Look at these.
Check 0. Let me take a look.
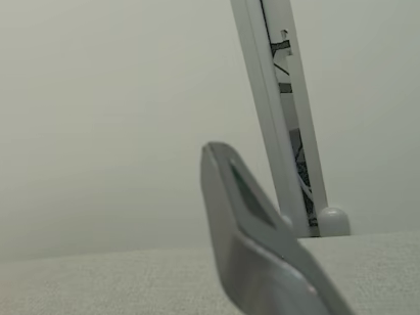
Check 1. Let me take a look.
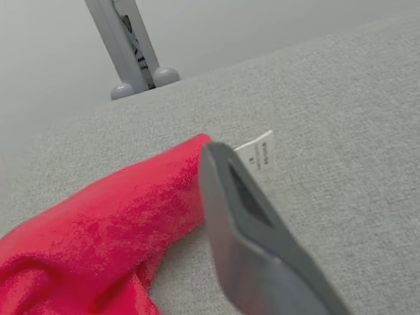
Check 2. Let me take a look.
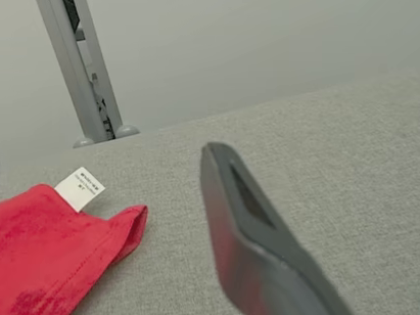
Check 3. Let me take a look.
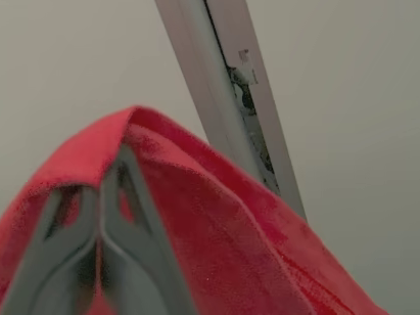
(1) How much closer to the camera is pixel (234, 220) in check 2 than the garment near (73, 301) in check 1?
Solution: 6.4 inches
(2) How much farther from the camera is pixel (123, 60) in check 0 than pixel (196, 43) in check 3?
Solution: 12.5 inches
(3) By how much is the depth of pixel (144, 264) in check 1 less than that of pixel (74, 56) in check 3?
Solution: 4.1 inches
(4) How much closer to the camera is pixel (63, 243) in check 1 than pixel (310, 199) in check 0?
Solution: 20.7 inches
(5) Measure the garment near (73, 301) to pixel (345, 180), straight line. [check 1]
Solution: 6.7 inches
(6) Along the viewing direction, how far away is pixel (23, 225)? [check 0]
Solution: 33.0 inches
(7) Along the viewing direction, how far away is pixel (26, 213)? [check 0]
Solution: 32.6 inches
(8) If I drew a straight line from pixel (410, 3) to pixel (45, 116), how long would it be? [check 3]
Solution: 11.0 inches
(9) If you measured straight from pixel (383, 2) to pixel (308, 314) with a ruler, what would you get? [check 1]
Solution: 29.3 inches
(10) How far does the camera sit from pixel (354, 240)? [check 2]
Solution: 12.4 inches
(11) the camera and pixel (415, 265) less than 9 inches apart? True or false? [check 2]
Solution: false
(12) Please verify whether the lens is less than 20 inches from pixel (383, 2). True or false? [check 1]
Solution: false
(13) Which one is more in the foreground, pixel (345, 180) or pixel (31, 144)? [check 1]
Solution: pixel (345, 180)
